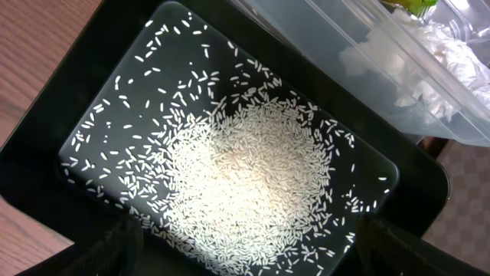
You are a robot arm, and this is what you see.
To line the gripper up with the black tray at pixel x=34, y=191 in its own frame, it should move 14.8cm left and 3.7cm down.
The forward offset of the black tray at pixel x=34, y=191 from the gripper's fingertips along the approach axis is 6.7cm.
